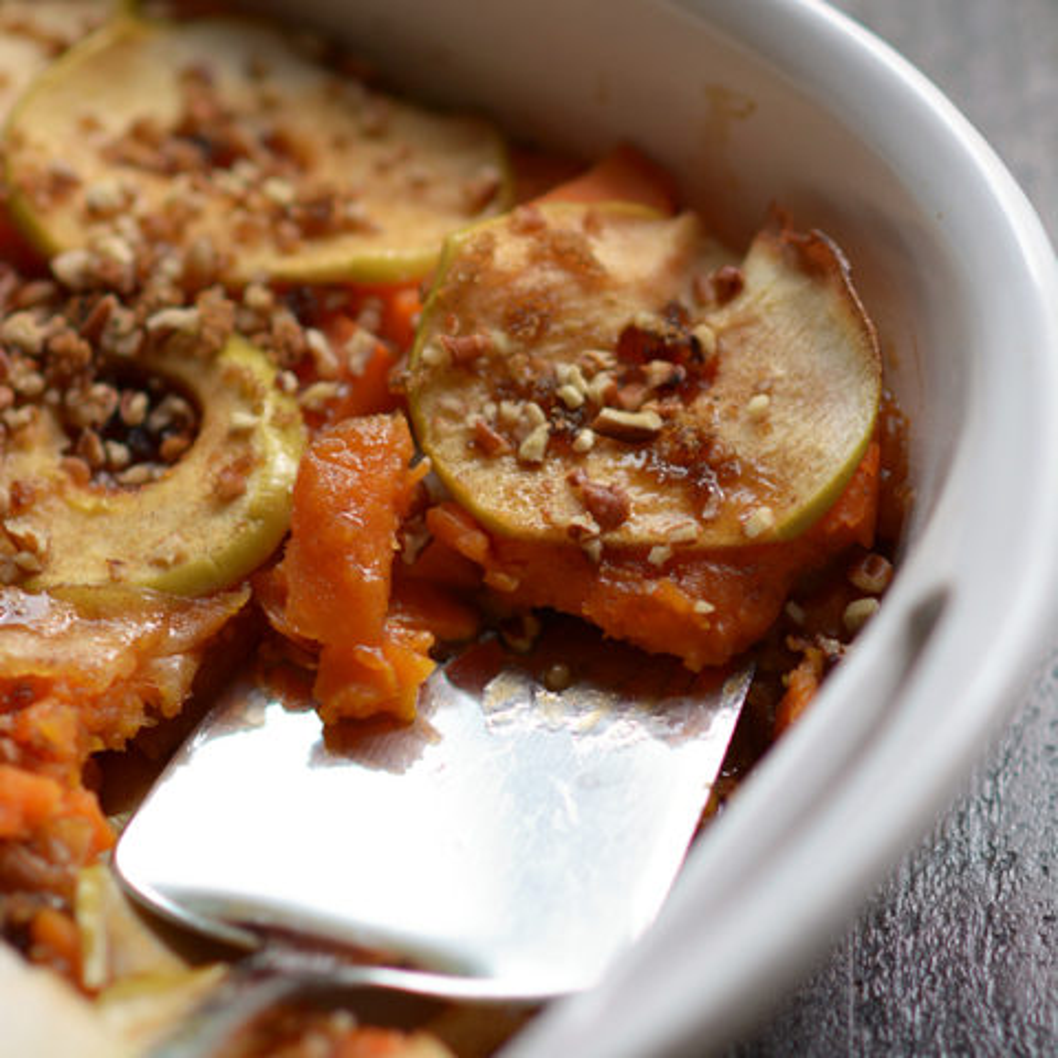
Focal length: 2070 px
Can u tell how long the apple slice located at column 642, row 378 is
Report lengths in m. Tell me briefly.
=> 0.066 meters or so.
